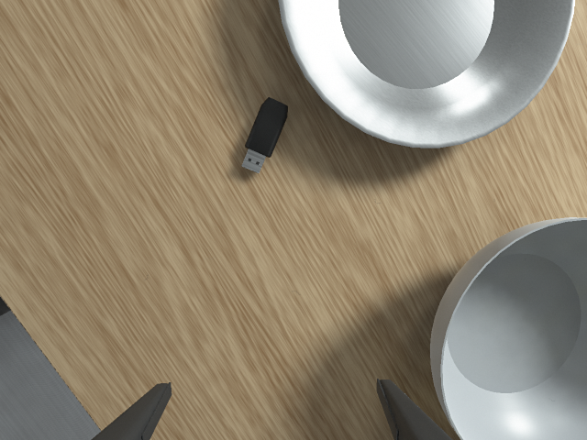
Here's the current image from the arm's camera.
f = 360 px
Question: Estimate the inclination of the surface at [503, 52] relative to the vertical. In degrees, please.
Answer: 65 deg

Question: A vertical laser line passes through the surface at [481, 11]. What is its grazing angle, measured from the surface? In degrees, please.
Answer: 90 deg

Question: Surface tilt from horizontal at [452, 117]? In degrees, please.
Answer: 31 deg

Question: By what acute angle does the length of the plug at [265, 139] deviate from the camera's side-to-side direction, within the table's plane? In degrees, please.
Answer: 67 deg

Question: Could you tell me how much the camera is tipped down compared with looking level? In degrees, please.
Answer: 81 deg

